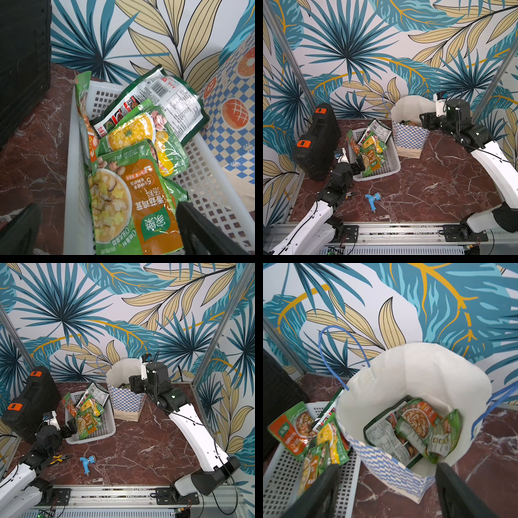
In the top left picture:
Q: Looking at the image, is the green-orange packet @ (136, 198) situated on the gripper's left or right? Answer in JSON.
A: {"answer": "right"}
Q: What's the approach-axis offset to the green-orange packet @ (136, 198) from the fingertips? Report lengths in centimeters. Answer in JSON.
A: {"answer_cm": 9.0}
